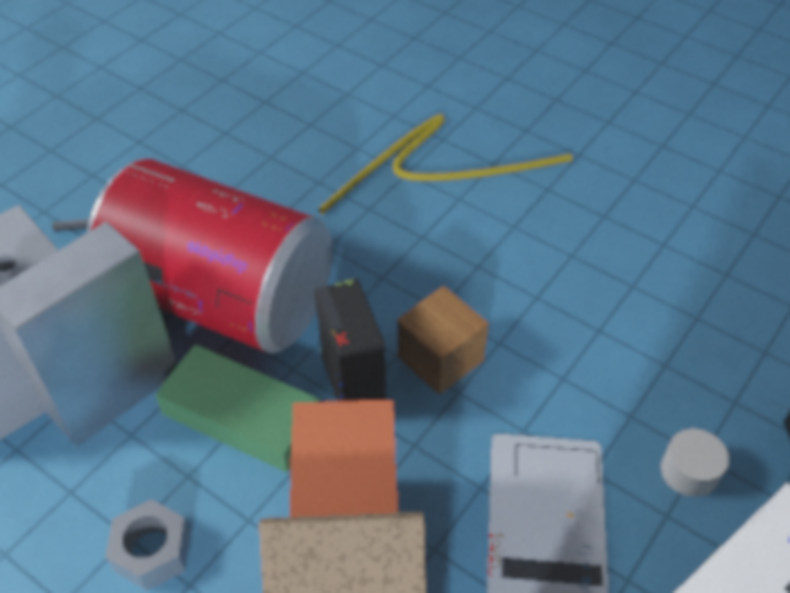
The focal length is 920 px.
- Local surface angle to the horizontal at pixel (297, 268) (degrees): 89°
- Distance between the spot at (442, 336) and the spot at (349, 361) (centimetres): 5.6 centimetres
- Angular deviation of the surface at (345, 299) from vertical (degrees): 90°
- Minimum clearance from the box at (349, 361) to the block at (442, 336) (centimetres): 1.6 centimetres
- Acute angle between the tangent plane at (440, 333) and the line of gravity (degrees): 90°
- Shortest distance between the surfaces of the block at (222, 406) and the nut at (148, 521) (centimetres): 4.7 centimetres
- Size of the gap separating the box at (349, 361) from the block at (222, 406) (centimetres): 1.0 centimetres
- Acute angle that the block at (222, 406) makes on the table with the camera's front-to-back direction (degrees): 63°
